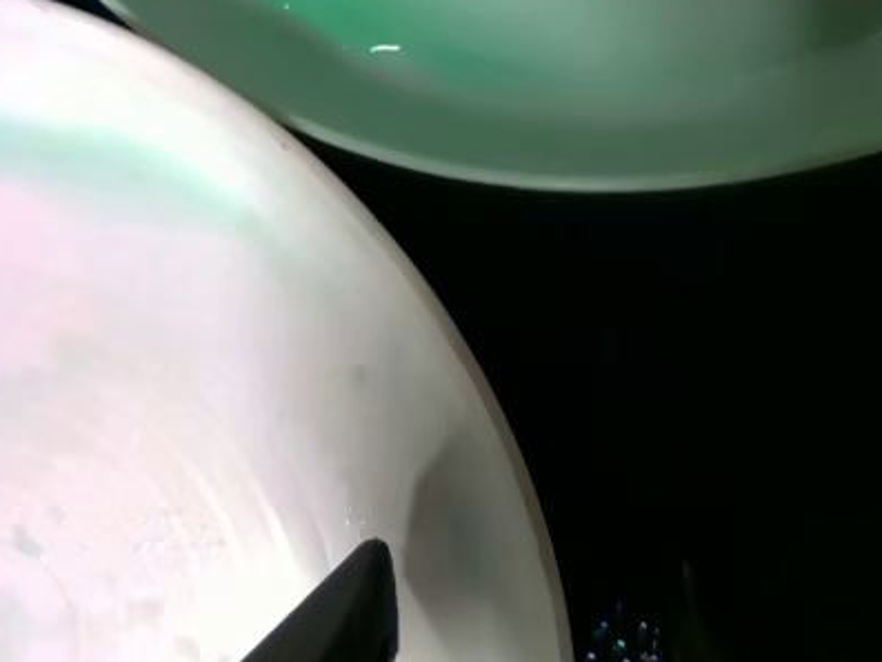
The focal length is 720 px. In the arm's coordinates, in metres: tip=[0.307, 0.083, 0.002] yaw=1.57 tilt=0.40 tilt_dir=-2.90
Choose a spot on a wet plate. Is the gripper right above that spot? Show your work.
Wet plate: pixel (147, 385)
Where the gripper would land: (514, 591)
Offset right in the picture ≈ -0.058 m
Offset up in the picture ≈ 0.026 m
Picture right, in the arm's axes = (cos(yaw), sin(yaw)) = (cos(1.57), sin(1.57)) = (0.001, 1.000)
Picture up, in the arm's axes = (-sin(yaw), cos(yaw)) = (-1.000, 0.001)
Move = offset right * picture right + offset up * picture up = -0.058 * (0.001, 1.000) + 0.026 * (-1.000, 0.001) = (-0.026, -0.058) m
Goal = tip + move = (0.307, 0.083) + (-0.026, -0.058) = (0.281, 0.025) m
Length of the move = sqrt((-0.026)^2 + (-0.058)^2) = 0.064 m
Lined up (within 0.02 m)? 0.064 >= 0.02, so no
